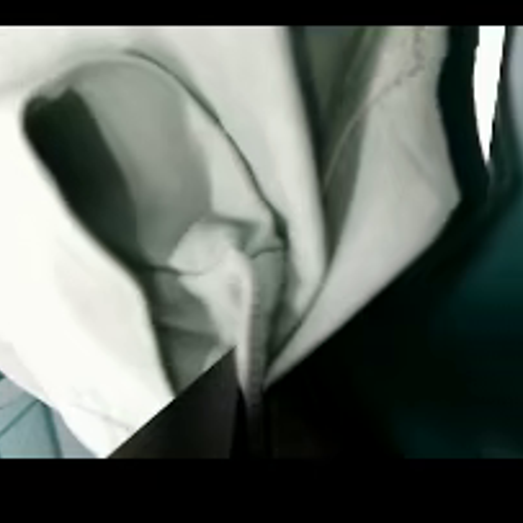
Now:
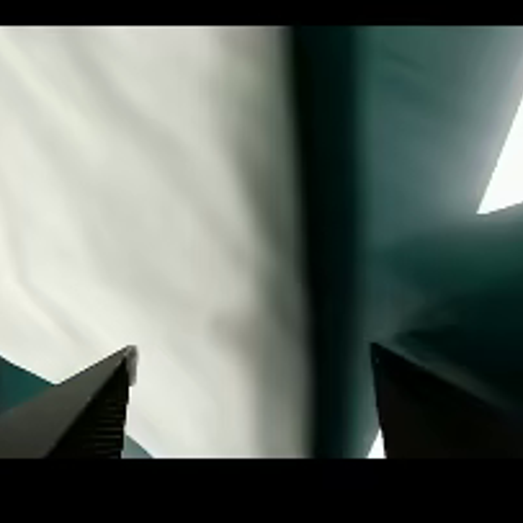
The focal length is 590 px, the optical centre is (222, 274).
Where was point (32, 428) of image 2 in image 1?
on the gripper
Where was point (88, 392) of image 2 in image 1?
on the gripper
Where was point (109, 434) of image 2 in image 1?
on the gripper
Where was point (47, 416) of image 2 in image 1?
on the gripper
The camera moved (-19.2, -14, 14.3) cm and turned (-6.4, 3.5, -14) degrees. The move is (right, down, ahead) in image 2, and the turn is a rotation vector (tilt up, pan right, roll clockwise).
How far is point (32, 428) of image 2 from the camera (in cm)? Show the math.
Match in image 1: it moves with the camera, so can't triangulate
Estimated depth ~ 11.3 cm
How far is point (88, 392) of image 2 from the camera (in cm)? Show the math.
Match in image 1: it moves with the camera, so can't triangulate
Estimated depth ~ 13.1 cm
